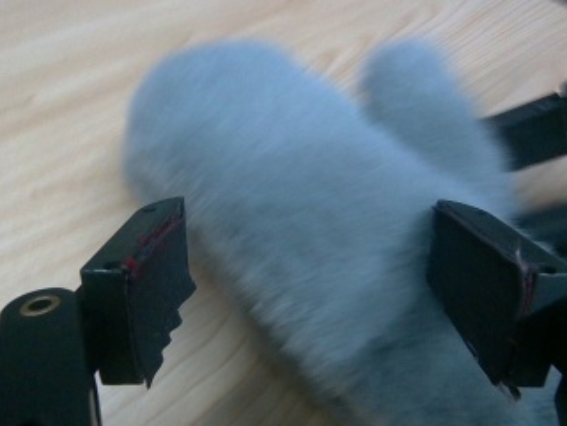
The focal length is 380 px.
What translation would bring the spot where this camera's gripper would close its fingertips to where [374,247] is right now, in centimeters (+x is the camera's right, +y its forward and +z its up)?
(1.3, -2.6, -0.1)

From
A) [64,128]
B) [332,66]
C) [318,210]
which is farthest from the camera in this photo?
[332,66]

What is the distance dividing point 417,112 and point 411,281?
0.151ft

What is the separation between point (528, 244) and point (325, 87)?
6.7cm

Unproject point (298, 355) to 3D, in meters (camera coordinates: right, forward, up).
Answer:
(0.003, 0.089, -0.033)

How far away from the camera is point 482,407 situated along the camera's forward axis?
3.15 inches

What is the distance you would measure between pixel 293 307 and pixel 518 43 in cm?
29.2

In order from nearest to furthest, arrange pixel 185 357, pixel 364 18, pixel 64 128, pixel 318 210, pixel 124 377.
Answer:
pixel 124 377 → pixel 318 210 → pixel 185 357 → pixel 64 128 → pixel 364 18

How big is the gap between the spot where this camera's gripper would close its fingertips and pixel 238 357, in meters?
0.057

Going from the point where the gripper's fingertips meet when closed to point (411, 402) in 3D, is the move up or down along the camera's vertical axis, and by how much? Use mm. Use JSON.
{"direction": "down", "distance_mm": 34}

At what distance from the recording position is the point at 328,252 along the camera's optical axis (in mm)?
87

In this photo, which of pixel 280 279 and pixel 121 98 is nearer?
pixel 280 279

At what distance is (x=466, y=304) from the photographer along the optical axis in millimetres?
77

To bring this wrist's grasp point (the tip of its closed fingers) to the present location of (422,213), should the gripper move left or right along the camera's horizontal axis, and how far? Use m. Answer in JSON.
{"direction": "right", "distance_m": 0.025}

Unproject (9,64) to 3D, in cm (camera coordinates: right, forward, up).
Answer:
(-15.0, 20.4, 8.1)

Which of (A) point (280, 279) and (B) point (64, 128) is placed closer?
(A) point (280, 279)

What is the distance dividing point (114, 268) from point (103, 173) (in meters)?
0.126

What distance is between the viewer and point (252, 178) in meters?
0.091

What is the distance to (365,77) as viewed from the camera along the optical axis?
116 millimetres

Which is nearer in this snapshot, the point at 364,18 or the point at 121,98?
the point at 121,98

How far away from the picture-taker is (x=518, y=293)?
0.064 m

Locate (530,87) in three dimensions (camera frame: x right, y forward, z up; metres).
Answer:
(0.159, 0.251, 0.081)

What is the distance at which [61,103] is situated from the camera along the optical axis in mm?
193

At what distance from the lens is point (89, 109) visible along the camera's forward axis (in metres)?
0.194

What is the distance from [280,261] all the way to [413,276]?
1.19 inches

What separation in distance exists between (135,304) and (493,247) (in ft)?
0.211

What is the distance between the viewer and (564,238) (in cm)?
9.1
